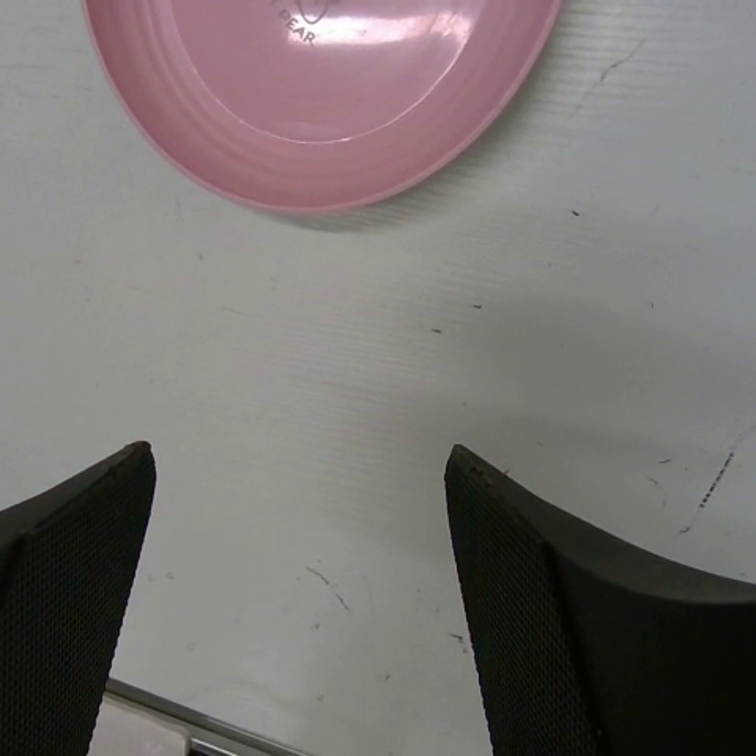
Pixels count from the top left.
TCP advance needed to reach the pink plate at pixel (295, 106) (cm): 19.7
